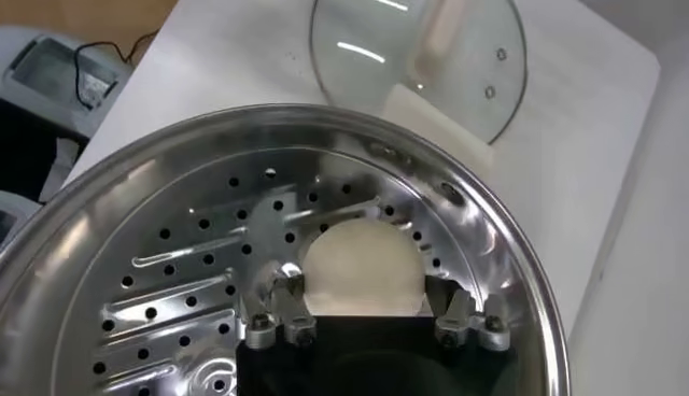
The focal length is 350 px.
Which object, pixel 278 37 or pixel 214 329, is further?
pixel 278 37

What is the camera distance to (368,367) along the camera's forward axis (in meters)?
0.13

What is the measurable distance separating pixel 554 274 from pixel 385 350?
393mm

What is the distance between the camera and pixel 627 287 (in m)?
0.42

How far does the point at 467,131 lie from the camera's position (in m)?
0.43

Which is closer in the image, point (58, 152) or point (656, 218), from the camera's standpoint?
point (656, 218)

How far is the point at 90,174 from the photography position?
22.5 cm

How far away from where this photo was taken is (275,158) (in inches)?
9.96

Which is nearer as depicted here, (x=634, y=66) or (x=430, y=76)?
(x=430, y=76)

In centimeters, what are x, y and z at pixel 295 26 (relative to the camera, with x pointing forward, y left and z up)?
(40.1, 6.0, 19.8)

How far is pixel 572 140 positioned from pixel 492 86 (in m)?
0.14

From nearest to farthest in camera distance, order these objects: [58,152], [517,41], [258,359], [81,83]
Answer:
1. [258,359]
2. [517,41]
3. [58,152]
4. [81,83]

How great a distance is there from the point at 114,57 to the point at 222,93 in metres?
0.68

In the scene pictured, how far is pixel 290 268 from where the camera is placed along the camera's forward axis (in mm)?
256

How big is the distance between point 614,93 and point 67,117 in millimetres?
1030

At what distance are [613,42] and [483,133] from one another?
0.25 metres

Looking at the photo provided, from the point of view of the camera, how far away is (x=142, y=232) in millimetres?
241

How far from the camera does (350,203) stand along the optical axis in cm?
26.0

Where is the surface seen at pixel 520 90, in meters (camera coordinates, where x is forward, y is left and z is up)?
(0.447, -0.220, 0.139)

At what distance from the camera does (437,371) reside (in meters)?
0.13

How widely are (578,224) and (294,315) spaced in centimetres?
44.6

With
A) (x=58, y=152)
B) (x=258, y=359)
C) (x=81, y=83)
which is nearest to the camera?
(x=258, y=359)

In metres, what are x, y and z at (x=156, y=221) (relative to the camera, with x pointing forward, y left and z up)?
(0.242, 0.133, -0.015)
